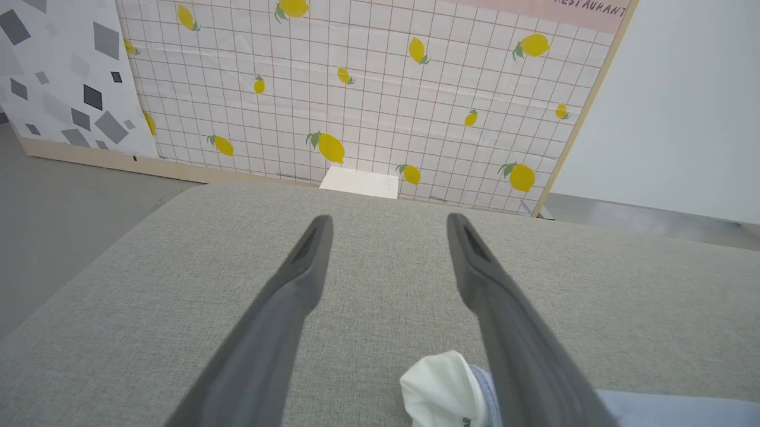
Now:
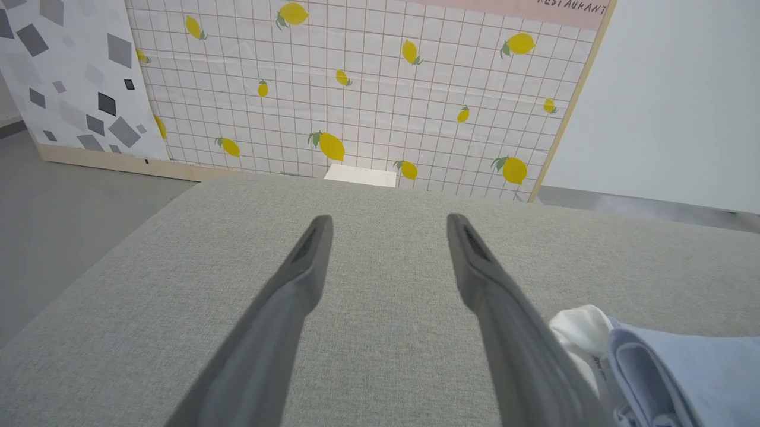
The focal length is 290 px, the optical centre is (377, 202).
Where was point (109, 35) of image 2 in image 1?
[95, 24]
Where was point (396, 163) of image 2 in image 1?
[399, 167]
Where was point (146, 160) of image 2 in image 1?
[134, 157]
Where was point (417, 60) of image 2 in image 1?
[424, 59]
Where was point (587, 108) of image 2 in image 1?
[597, 114]
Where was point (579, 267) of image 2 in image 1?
[614, 304]
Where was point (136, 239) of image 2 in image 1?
[107, 263]
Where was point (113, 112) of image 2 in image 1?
[99, 106]
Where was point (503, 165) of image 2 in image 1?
[511, 171]
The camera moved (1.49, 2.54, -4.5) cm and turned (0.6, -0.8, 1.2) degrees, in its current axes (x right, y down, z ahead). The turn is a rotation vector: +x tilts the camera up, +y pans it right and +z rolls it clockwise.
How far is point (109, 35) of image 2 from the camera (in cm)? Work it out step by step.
Same point in image 1: (95, 24)
Lens distortion: too large to triangulate
Estimated depth ≈ 79.7 cm
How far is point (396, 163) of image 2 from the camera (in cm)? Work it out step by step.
Same point in image 1: (399, 167)
Lens distortion: small
Corrected for the turn = (399, 167) rotated by (-0.6, 0.8, -1.2) degrees = (402, 170)
Parallax in y = 170 - 163 = 7 px, too small to triangulate
Estimated depth ≈ 95.4 cm
